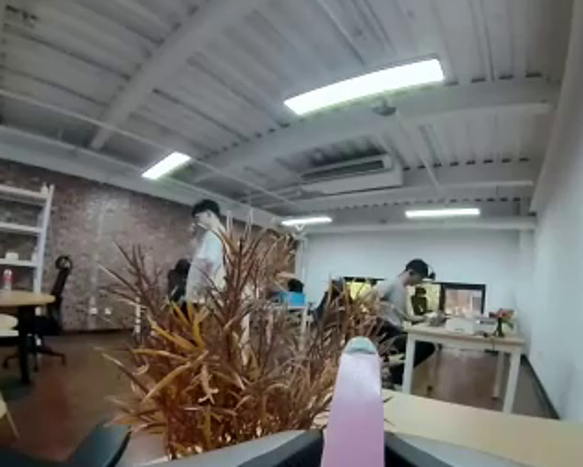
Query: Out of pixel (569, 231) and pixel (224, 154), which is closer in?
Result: pixel (569, 231)
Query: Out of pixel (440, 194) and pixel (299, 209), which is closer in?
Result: pixel (440, 194)
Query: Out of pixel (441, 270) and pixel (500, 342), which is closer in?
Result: pixel (500, 342)
